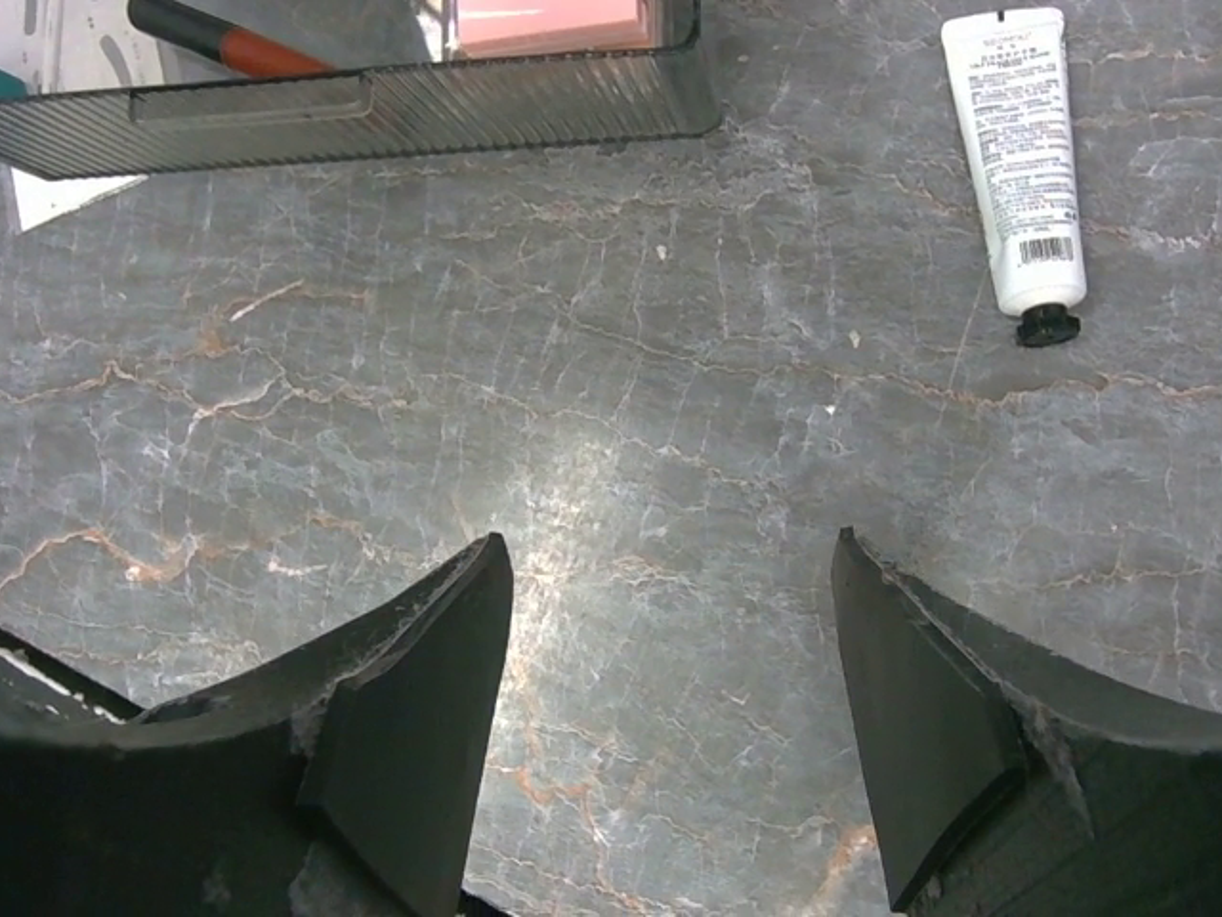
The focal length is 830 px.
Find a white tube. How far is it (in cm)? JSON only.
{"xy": [1007, 46], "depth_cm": 26.4}
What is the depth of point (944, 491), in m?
0.257
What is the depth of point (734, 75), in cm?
28.7
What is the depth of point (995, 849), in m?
0.075
